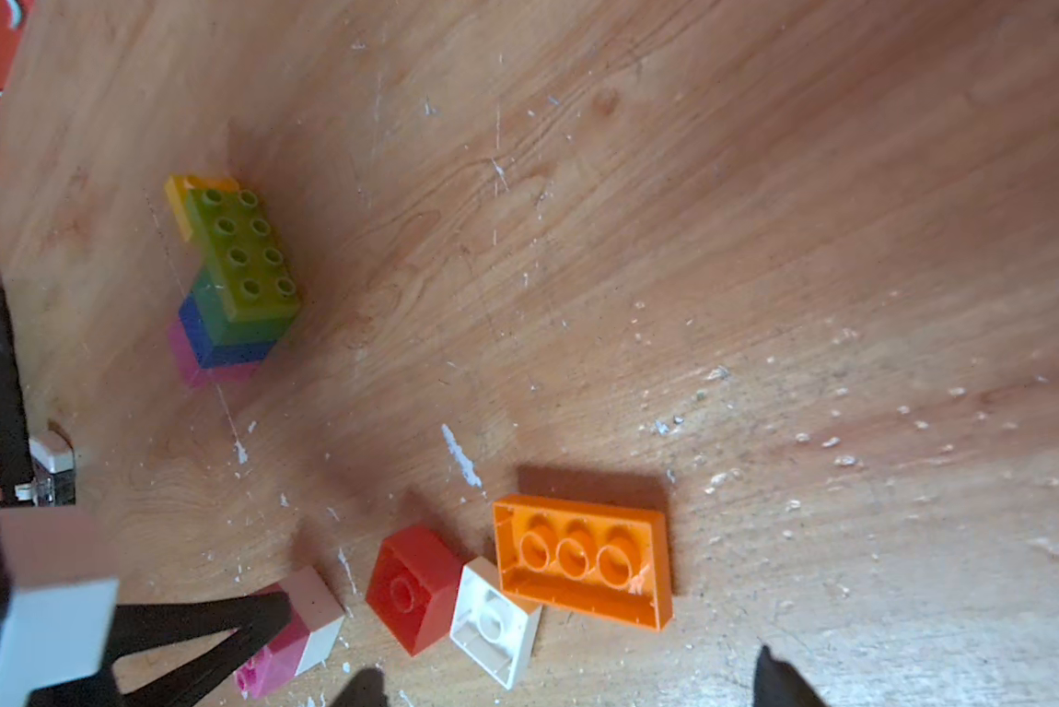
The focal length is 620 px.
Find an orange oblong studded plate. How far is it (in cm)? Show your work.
Pixel: (582, 557)
Opposite edges: (576, 611), (589, 503)
Apparent size = sqrt((589 - 576)**2 + (611 - 503)**2) = 109 px
Physical size ~ 3.5 cm
Depth = focal length * physical size / apparent size = 620 * 3.5 / 109 = 19.9 cm
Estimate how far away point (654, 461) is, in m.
0.196
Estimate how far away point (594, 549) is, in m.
0.202
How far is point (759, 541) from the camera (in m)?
0.179
